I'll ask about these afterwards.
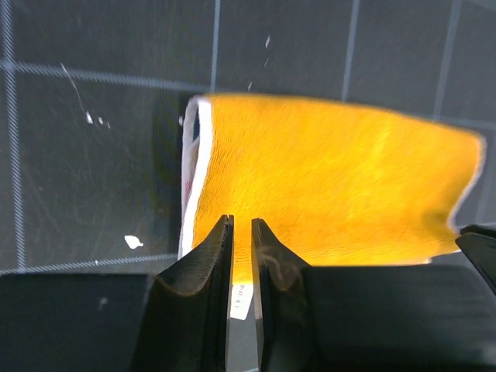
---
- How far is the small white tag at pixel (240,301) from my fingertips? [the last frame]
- The distance separating the small white tag at pixel (240,301) from the fingertips is 9.2 cm.
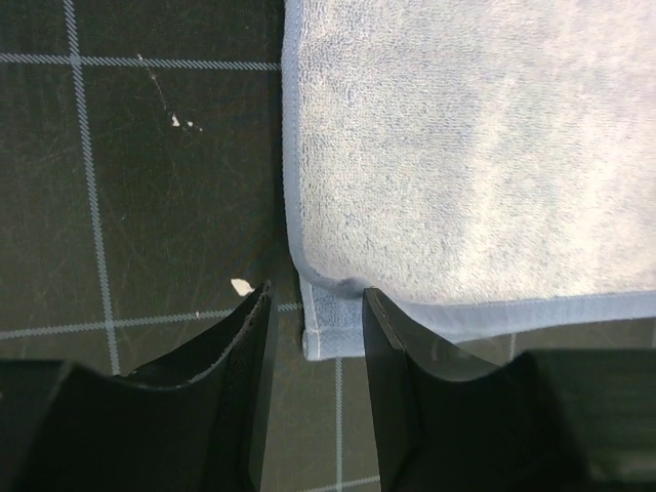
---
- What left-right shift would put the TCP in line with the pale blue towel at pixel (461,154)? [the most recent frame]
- Laterally, the pale blue towel at pixel (461,154) lies away from the gripper tips by 7.0 cm right.
